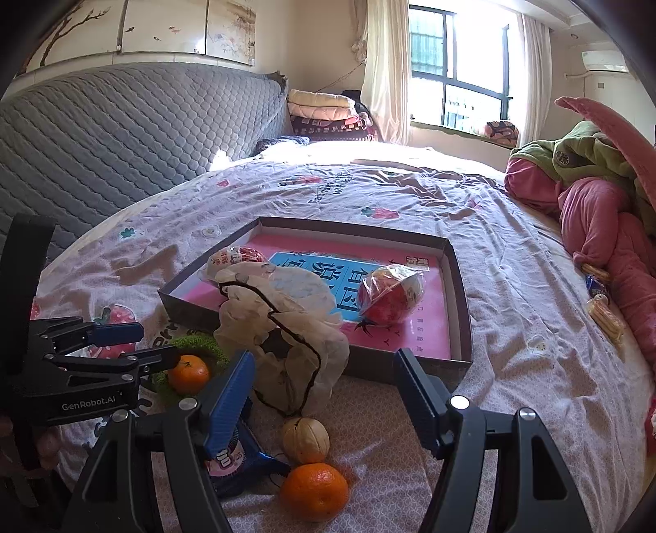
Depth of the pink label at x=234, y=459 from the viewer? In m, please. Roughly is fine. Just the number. 0.12
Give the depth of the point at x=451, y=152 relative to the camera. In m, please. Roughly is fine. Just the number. 2.23
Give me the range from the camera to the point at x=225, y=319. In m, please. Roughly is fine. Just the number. 0.16
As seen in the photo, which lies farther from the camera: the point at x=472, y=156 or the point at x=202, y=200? point at x=472, y=156
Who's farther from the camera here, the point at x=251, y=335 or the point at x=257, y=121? point at x=257, y=121
